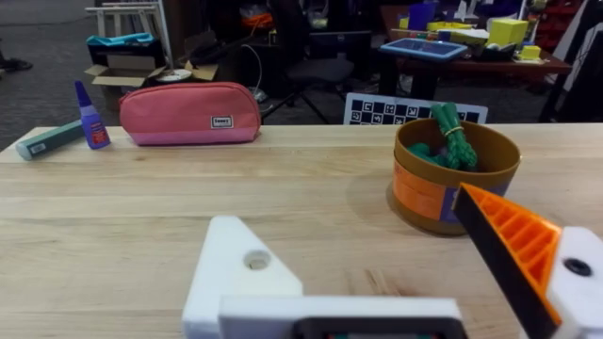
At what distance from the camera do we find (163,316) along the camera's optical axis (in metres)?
0.33

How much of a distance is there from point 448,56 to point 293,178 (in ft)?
3.80

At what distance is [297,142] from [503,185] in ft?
1.13

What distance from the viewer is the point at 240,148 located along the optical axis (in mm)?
603

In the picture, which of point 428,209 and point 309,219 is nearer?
point 428,209

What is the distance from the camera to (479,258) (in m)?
0.39

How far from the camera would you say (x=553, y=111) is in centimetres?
259.3

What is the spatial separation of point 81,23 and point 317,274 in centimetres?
749.6

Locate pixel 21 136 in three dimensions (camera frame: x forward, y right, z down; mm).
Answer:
(2753, -2228, -297)

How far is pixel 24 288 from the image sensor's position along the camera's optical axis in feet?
1.19

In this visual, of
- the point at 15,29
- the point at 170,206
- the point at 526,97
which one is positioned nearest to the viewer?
the point at 170,206

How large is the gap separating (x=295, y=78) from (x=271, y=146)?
1.95 meters

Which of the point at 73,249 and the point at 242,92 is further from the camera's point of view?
the point at 242,92

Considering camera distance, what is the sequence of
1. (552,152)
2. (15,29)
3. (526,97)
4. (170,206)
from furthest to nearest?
1. (15,29)
2. (526,97)
3. (552,152)
4. (170,206)

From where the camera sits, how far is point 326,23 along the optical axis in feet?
11.72

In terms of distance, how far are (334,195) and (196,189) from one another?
0.20 meters

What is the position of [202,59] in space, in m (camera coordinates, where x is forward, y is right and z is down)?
(3.264, -0.919, -1.077)

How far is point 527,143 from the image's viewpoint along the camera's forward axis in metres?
0.61

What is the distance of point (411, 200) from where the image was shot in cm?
41.0

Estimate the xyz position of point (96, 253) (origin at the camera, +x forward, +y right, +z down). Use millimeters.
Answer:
(410, -242, 97)

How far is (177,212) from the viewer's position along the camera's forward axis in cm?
46.9

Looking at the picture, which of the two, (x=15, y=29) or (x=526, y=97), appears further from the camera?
(x=15, y=29)

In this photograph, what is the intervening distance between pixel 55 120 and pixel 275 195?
329.5 centimetres
